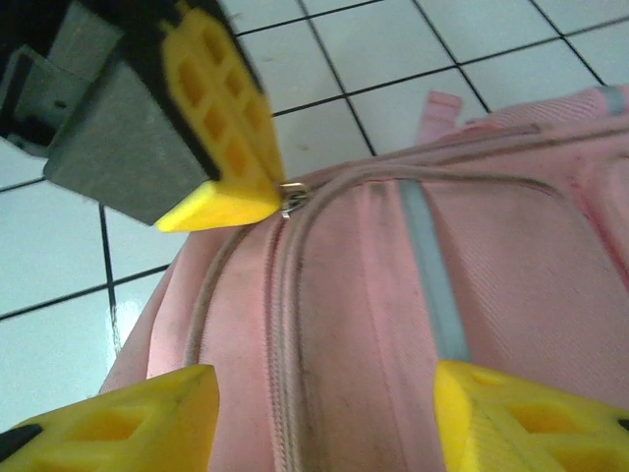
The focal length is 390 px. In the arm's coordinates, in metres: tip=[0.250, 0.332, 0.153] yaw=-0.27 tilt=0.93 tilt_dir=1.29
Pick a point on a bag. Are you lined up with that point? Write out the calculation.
Bag: pixel (475, 245)
Going straight down, the gripper lands at: (319, 413)
Gap right in the picture ~ 0.060 m
Gap up in the picture ~ 0.054 m
Picture right, in the arm's axes = (cos(yaw), sin(yaw)) = (cos(-0.27), sin(-0.27)) = (0.964, -0.267)
Picture up, in the arm's axes = (-sin(yaw), cos(yaw)) = (0.267, 0.964)
Move = gap right * picture right + gap up * picture up = 0.060 * (0.964, -0.267) + 0.054 * (0.267, 0.964) = (0.072, 0.036) m
Target = tip + move = (0.250, 0.332) + (0.072, 0.036) = (0.322, 0.368) m
Distance to move = sqrt(0.072**2 + 0.036**2) = 0.080 m
Lined up (within 0.02 m)? 0.080 >= 0.02, so no
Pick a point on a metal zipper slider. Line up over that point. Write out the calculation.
Metal zipper slider: pixel (296, 192)
Going straight down, the gripper lands at: (319, 413)
Gap right in the picture ~ -0.008 m
Gap up in the picture ~ 0.064 m
Picture right, in the arm's axes = (cos(yaw), sin(yaw)) = (cos(-0.27), sin(-0.27)) = (0.964, -0.267)
Picture up, in the arm's axes = (-sin(yaw), cos(yaw)) = (0.267, 0.964)
Move = gap right * picture right + gap up * picture up = -0.008 * (0.964, -0.267) + 0.064 * (0.267, 0.964) = (0.009, 0.064) m
Target = tip + move = (0.250, 0.332) + (0.009, 0.064) = (0.259, 0.396) m
Distance to move = sqrt(0.009**2 + 0.064**2) = 0.065 m
Lined up before moving (within 0.02 m)? 0.065 >= 0.02, so no
